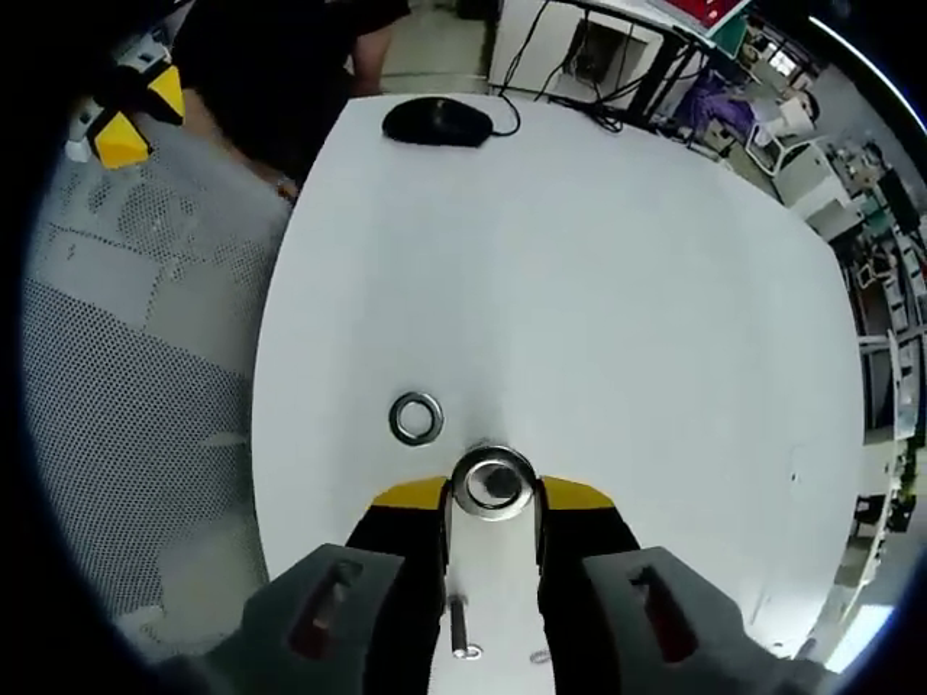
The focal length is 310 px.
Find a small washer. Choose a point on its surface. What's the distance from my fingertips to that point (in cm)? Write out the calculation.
Where the fingertips would meet: at (508, 470), depth ≈ 12.8 cm
Small washer: at (413, 440), depth ≈ 19.4 cm
Ahead = object depth − fingertip depth = 19.4 − 12.8 = 6.6 cm
Right of the fingertips ≈ -5.7 cm
Down from the fingertips ≈ 0.8 cm
Total distance = √(ahead² + right² + down²) = √(6.6² + (-5.7)² + 0.8²) = 8.8 cm
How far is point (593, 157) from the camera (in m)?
0.28
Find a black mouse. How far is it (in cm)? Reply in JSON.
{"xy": [429, 119], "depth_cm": 23.7}
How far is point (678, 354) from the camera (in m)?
0.23
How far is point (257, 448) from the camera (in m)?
0.18
